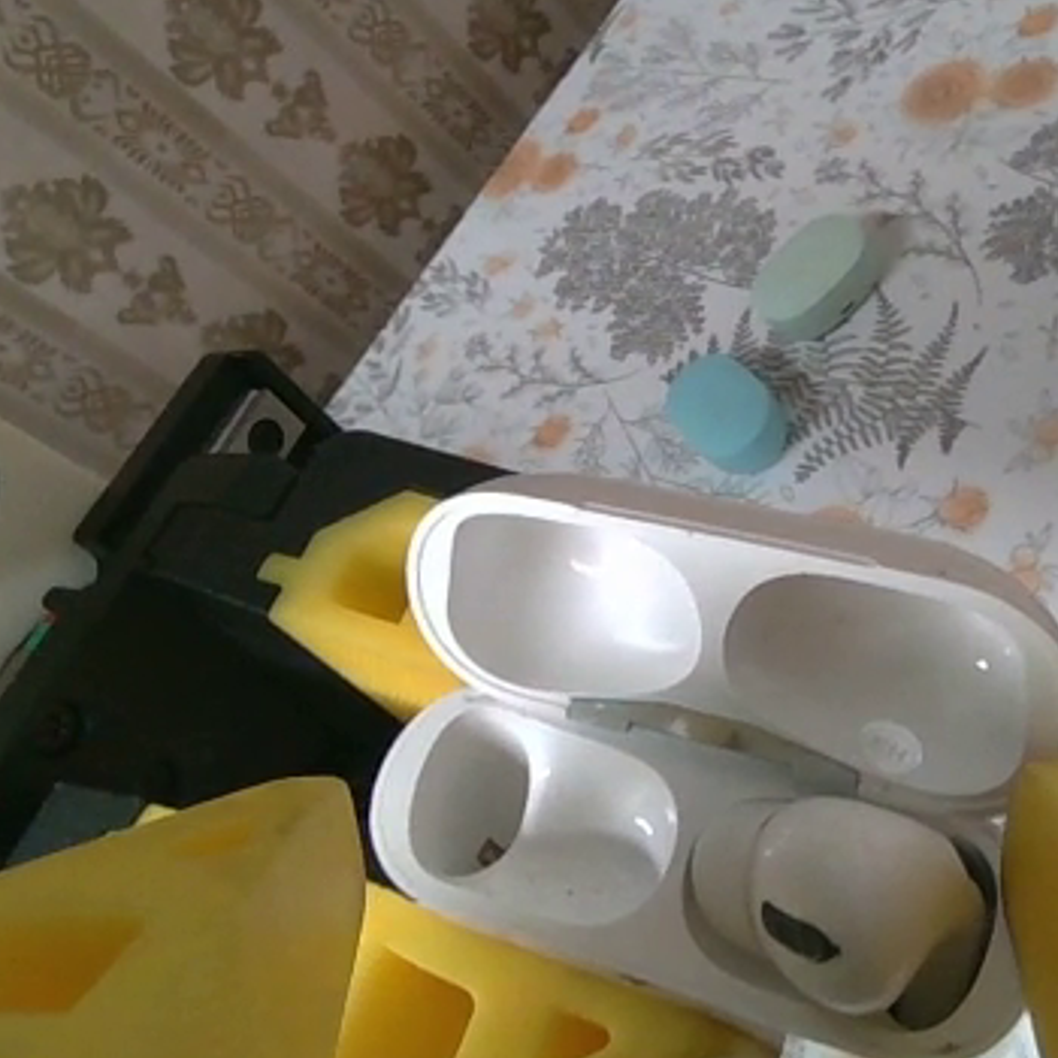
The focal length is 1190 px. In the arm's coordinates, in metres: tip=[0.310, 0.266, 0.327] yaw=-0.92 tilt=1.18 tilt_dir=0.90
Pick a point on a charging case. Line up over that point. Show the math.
Charging case: pixel (675, 657)
Going straight down, the gripper lands at: (720, 846)
Gap right in the picture: about 0.000 m
Gap up in the picture: about 0.014 m
Picture right, in the arm's axes = (cos(yaw), sin(yaw)) = (cos(-0.92), sin(-0.92)) = (0.606, -0.796)
Picture up, in the arm's axes = (-sin(yaw), cos(yaw)) = (0.796, 0.606)
Move = gap right * picture right + gap up * picture up = 0.000 * (0.606, -0.796) + 0.014 * (0.796, 0.606) = (0.011, 0.008) m
Goal = tip + move = (0.310, 0.266) + (0.011, 0.008) = (0.321, 0.274) m
Distance to move = sqrt(0.011^2 + 0.008^2) = 0.014 m
Lined up already (within 0.02 m)? 0.014 < 0.02, so yes
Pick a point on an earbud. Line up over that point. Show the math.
Earbud: pixel (850, 893)
Going straight down, the gripper lands at: (720, 846)
Gap right in the picture: about 0.011 m
Gap up in the picture: about -0.006 m
Picture right, in the arm's axes = (cos(yaw), sin(yaw)) = (cos(-0.92), sin(-0.92)) = (0.606, -0.796)
Picture up, in the arm's axes = (-sin(yaw), cos(yaw)) = (0.796, 0.606)
Move = gap right * picture right + gap up * picture up = 0.011 * (0.606, -0.796) + (-0.006) * (0.796, 0.606) = (0.002, -0.012) m
Goal = tip + move = (0.310, 0.266) + (0.002, -0.012) = (0.312, 0.254) m
Distance to move = sqrt(0.002^2 + (-0.012)^2) = 0.012 m
Lined up already (within 0.02 m)? 0.012 < 0.02, so yes
